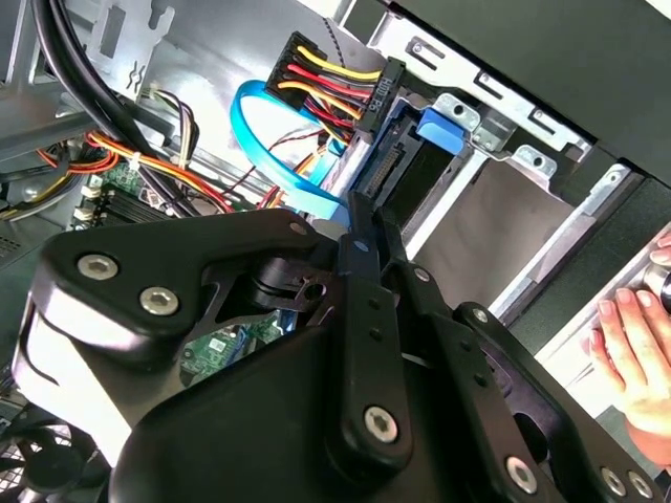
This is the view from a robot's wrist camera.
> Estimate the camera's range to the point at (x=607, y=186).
Close to 14.4cm.
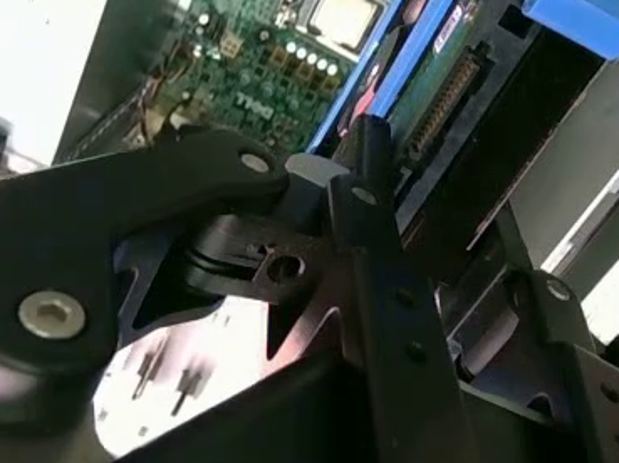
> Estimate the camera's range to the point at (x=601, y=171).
Close to 32.0cm.
